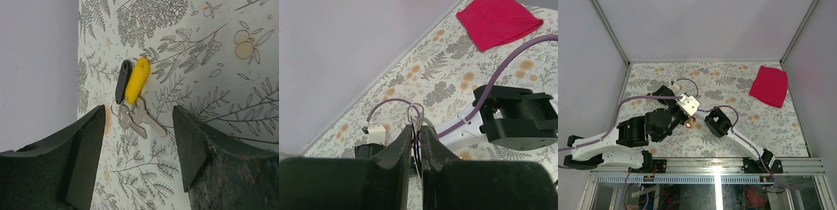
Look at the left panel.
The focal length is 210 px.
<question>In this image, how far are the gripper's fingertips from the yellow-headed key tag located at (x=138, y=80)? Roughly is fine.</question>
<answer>It measures 5 centimetres.</answer>
